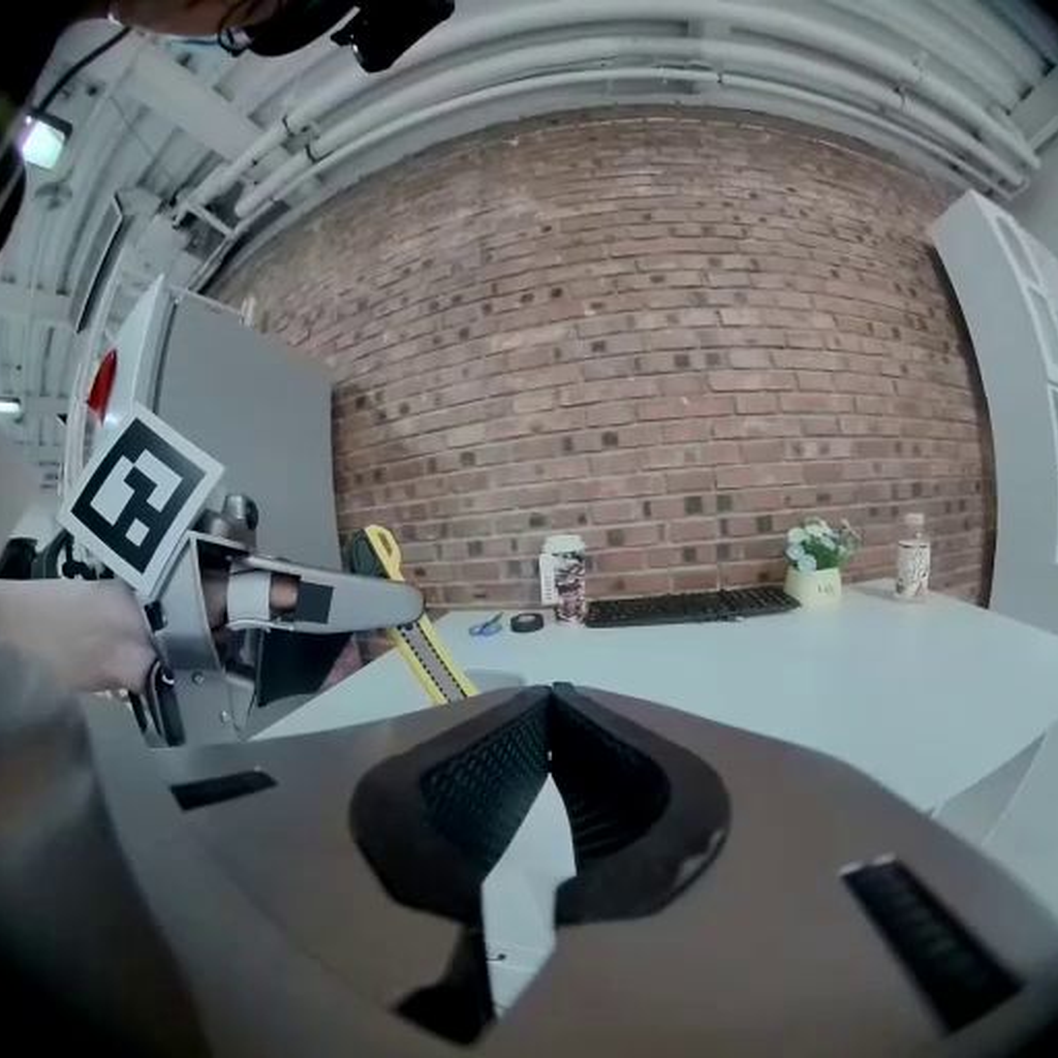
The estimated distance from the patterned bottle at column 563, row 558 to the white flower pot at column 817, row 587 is 52 cm.
